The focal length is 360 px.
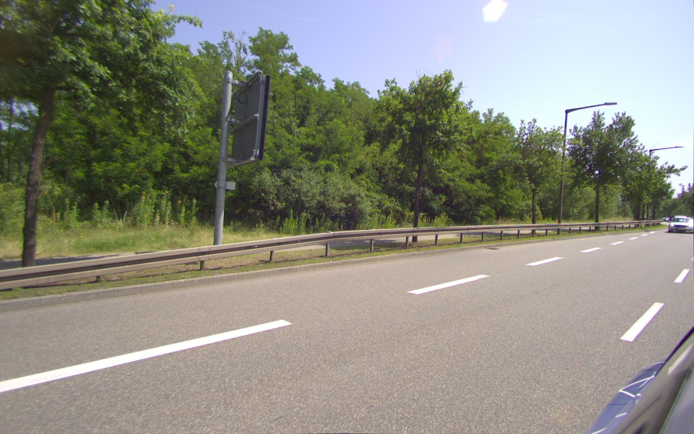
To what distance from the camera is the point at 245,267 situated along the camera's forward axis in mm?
8594

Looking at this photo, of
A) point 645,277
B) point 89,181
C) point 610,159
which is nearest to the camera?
point 645,277

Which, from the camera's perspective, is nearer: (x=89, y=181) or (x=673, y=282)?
(x=673, y=282)

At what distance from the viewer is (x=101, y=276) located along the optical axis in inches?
289

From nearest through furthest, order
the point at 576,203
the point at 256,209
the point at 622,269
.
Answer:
the point at 622,269 → the point at 256,209 → the point at 576,203

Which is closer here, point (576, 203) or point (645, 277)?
point (645, 277)

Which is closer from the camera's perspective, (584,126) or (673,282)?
(673,282)

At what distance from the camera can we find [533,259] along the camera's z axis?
11.7 metres

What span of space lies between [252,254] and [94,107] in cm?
527

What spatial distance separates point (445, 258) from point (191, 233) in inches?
361

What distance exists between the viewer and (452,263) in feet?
35.0

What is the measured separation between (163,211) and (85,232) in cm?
319

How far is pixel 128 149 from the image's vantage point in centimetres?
1492

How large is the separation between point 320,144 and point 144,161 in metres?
9.01

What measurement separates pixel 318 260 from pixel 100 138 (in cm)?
1480

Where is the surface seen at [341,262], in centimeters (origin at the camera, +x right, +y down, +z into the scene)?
(-4, 134, 1017)

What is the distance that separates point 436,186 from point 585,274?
17.1 meters

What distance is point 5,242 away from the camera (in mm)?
11496

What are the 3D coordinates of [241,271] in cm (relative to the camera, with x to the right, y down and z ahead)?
(-232, 129, 822)

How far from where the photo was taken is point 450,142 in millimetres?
14106

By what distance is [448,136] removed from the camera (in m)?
13.8

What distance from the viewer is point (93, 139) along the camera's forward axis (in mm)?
17846

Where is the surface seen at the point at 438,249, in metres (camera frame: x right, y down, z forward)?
(3.62, 1.31, 13.50)
